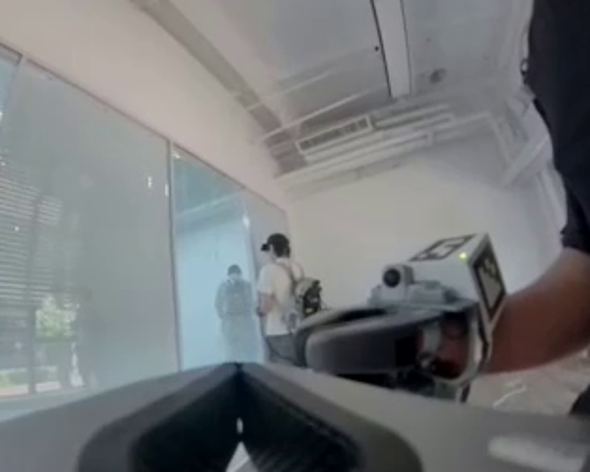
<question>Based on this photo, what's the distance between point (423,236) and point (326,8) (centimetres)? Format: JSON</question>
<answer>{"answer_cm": 241.3}</answer>
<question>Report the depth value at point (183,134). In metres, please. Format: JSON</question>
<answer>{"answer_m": 1.819}</answer>
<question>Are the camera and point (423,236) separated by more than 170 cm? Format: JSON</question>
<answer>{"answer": true}</answer>
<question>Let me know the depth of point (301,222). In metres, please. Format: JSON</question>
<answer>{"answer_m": 3.588}</answer>
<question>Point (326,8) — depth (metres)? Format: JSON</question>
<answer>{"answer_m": 1.998}</answer>
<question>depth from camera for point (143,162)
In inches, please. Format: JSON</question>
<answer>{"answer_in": 55.3}</answer>
